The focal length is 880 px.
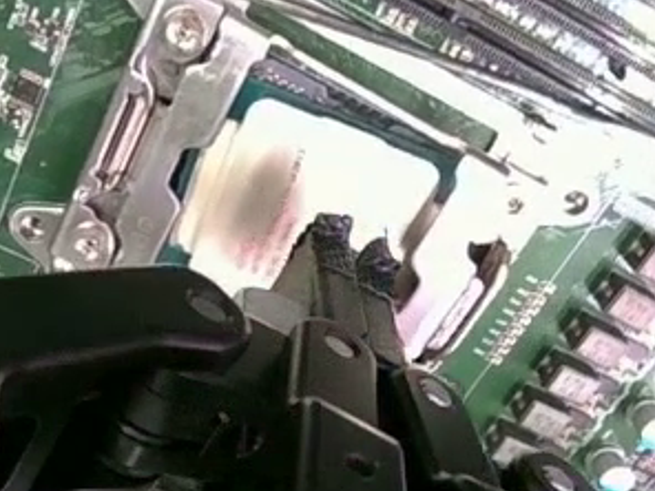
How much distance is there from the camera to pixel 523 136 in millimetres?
172

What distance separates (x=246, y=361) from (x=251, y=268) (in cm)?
6.2

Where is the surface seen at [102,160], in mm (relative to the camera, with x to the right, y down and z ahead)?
(-43, -16, 168)

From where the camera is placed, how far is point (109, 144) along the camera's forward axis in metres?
0.167

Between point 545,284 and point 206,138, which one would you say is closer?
point 206,138

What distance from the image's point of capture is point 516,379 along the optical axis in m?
0.195

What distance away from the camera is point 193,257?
0.175 m

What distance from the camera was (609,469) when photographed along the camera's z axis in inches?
7.72

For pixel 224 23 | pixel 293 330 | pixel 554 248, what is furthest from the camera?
pixel 554 248

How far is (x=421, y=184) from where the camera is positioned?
16.7 centimetres

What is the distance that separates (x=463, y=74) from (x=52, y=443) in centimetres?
10.4

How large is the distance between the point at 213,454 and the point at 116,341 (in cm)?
2.1

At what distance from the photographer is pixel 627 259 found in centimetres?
18.2

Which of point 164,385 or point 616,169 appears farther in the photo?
point 616,169

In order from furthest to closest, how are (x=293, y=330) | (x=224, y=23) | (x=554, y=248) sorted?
(x=554, y=248), (x=224, y=23), (x=293, y=330)

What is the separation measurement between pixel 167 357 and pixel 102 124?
7.7 cm

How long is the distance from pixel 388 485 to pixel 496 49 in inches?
3.88

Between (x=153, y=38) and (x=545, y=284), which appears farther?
(x=545, y=284)

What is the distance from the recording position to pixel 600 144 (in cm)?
17.3

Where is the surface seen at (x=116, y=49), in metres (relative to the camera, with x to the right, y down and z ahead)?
(-0.039, -0.036, 0.166)

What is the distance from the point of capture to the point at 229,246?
0.568 feet

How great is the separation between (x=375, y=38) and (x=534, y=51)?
0.029m

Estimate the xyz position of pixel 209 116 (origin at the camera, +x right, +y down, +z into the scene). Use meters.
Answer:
(-0.022, -0.023, 0.163)
